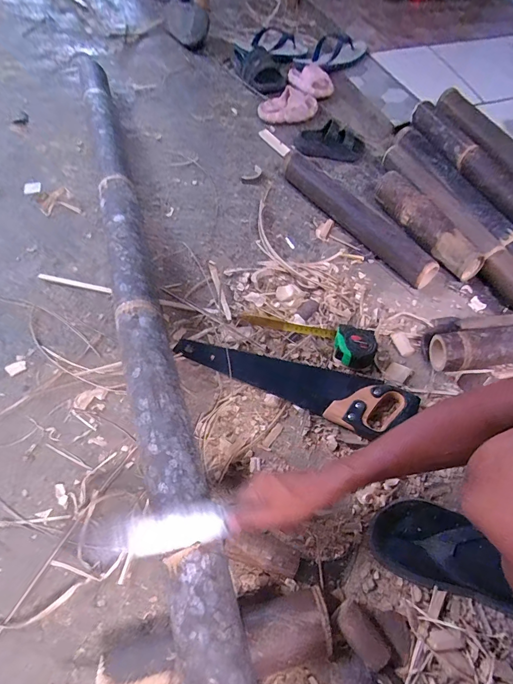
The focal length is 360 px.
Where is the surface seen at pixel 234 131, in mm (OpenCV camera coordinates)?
(-47, -574, 1158)

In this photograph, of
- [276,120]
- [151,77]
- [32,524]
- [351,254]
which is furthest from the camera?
[151,77]

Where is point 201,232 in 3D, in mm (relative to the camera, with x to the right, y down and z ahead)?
(-119, -239, 920)

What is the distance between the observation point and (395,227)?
2.768 ft

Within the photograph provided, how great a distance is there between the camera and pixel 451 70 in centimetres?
121.8

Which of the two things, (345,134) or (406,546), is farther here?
(345,134)

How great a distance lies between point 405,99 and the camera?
1145 millimetres

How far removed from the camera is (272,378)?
0.67 meters

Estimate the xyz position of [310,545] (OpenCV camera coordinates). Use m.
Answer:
(0.082, 0.312, 0.488)

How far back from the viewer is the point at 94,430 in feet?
2.06

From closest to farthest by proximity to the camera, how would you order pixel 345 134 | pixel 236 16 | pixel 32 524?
pixel 32 524, pixel 345 134, pixel 236 16

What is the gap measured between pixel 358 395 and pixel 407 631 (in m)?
0.36

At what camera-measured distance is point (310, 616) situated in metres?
0.39

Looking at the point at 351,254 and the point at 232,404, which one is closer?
the point at 232,404

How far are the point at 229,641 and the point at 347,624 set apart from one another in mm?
157

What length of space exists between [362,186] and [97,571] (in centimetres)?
102.7

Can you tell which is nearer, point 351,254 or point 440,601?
point 440,601

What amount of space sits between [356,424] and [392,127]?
3.046 feet

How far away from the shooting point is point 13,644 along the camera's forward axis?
0.43 meters

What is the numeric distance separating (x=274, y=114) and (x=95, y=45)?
66.4 cm

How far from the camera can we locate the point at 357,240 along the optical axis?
34.37 inches

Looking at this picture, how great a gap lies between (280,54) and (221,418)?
126.7 cm

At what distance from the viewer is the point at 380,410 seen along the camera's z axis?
0.61 meters
